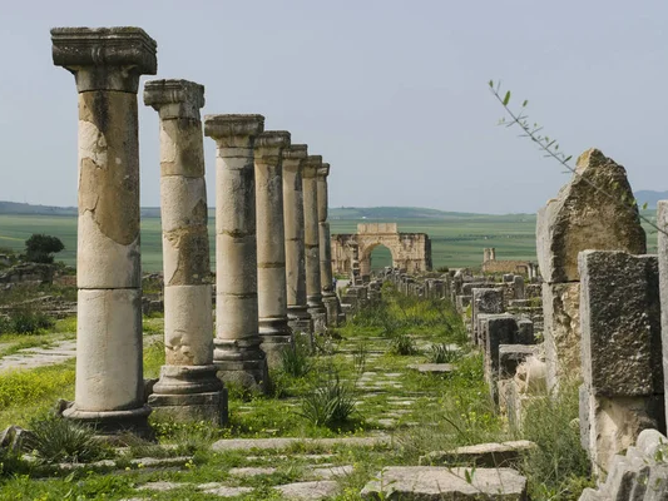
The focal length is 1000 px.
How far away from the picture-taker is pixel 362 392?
14.4 meters

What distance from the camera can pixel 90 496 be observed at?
25.6 ft

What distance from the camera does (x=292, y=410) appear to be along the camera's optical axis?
1269cm

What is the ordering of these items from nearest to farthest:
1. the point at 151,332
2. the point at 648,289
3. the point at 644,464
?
the point at 644,464
the point at 648,289
the point at 151,332

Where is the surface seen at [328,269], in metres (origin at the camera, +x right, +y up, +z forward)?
(-0.15, -0.57, 29.13)

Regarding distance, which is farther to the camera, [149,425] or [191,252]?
[191,252]

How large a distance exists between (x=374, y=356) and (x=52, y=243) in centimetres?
4372

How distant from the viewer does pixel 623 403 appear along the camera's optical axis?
20.6ft

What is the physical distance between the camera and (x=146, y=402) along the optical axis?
11205mm

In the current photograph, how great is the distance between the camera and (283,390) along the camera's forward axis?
15144 mm

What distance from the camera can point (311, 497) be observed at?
23.7 feet

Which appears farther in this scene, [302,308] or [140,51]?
[302,308]

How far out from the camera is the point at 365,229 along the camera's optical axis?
2879 inches

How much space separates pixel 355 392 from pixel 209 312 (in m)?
2.90

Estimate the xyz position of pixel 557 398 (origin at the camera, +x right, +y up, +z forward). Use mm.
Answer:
(1700, -1132, 7625)

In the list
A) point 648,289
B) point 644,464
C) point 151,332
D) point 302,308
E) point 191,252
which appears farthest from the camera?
point 151,332

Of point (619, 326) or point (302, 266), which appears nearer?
point (619, 326)

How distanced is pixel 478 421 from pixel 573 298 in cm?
194

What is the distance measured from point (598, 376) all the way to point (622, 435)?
0.39m

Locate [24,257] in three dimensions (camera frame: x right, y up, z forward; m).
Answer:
(-18.25, -0.41, 59.11)

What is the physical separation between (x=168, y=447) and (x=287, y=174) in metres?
13.6

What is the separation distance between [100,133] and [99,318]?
1.83 m

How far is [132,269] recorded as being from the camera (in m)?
10.0
